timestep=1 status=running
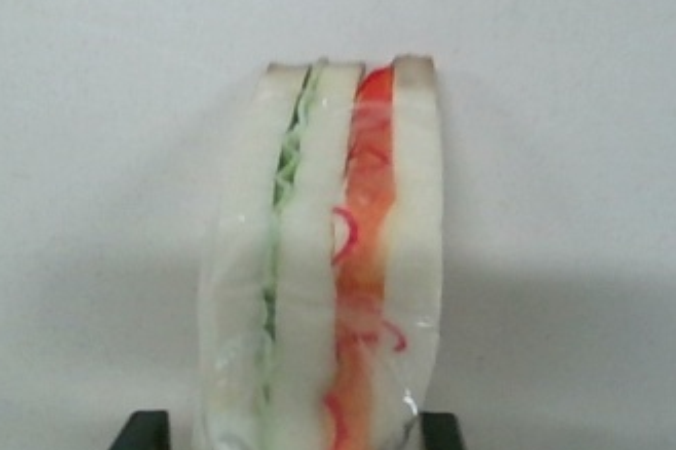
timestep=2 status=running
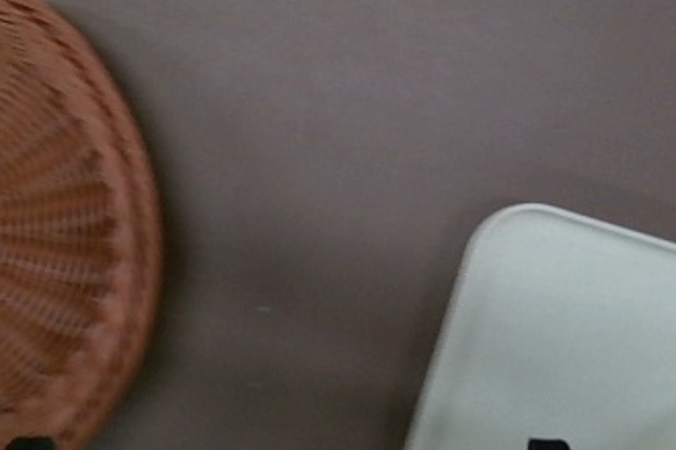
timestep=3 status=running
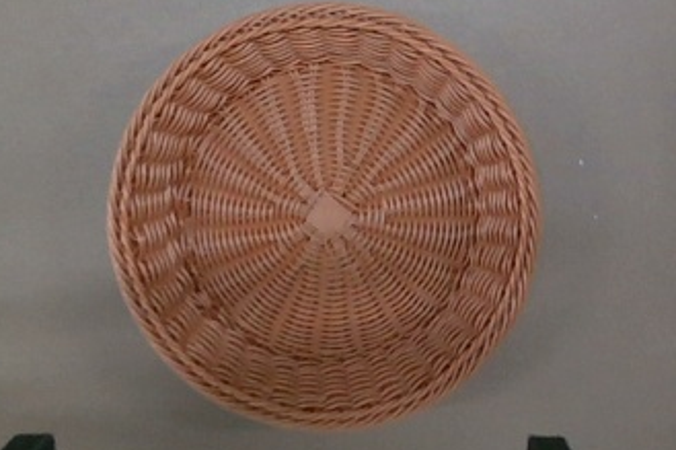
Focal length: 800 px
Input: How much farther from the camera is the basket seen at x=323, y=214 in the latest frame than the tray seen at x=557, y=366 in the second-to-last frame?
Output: 0.150 m
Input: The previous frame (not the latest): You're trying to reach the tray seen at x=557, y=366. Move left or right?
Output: right
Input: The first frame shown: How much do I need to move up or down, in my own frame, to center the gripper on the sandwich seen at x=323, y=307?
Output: up by 0.030 m
